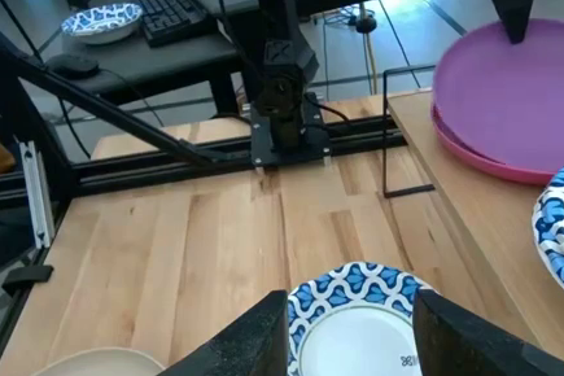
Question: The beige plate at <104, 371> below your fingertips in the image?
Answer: yes

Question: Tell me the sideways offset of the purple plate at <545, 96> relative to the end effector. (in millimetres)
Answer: right 224

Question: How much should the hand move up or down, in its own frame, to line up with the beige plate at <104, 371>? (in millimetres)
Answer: down 226

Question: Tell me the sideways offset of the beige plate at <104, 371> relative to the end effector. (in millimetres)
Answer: left 229

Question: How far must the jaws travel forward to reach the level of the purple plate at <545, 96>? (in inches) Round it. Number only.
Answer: 14

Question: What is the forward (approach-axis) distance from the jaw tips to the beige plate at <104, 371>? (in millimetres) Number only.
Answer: 255

